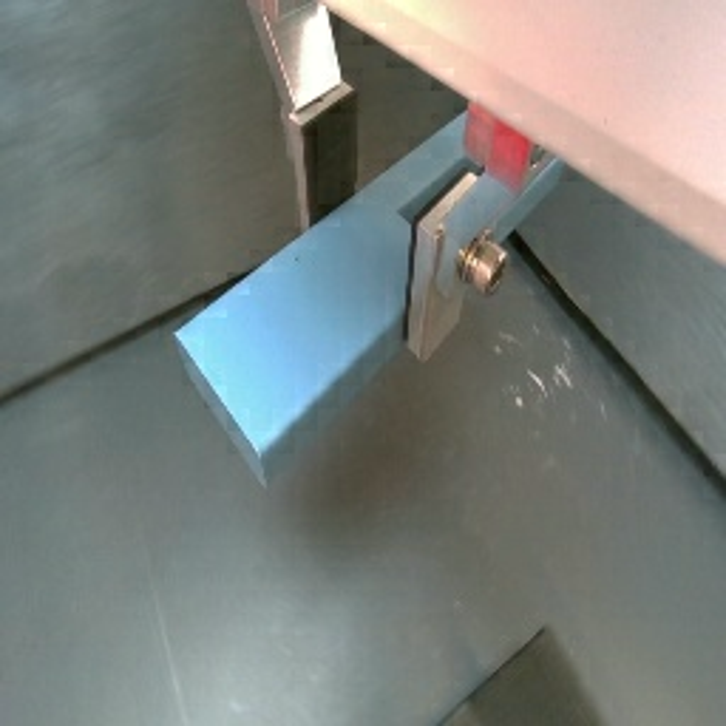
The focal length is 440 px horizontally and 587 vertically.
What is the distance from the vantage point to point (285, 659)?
0.186m

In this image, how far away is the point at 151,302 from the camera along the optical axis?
255 millimetres

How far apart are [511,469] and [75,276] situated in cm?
24.4

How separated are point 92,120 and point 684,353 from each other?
12.57 inches

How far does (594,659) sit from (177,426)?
21.3 centimetres

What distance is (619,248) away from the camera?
0.798ft

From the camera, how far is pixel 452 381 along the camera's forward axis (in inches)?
9.66

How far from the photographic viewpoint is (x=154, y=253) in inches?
9.92

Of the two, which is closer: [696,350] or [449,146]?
[449,146]

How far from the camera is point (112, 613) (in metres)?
0.194

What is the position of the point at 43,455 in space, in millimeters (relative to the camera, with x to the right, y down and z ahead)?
(-161, 36, 228)

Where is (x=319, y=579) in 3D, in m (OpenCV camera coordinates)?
(-0.016, 0.074, 0.200)

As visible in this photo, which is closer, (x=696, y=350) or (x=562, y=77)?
(x=562, y=77)

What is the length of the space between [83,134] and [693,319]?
322 mm

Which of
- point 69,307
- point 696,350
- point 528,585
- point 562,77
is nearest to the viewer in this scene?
point 562,77

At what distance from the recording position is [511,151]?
101 mm

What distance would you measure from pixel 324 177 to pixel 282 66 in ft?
0.091

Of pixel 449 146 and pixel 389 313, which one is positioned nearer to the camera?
pixel 389 313

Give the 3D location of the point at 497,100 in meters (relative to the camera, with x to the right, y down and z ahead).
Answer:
(0.023, -0.032, 0.071)

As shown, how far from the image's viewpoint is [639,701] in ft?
0.584

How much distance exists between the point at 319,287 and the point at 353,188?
0.035 meters

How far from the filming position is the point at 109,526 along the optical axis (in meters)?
0.211

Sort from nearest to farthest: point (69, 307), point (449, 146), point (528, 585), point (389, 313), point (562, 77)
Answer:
point (562, 77)
point (389, 313)
point (449, 146)
point (528, 585)
point (69, 307)
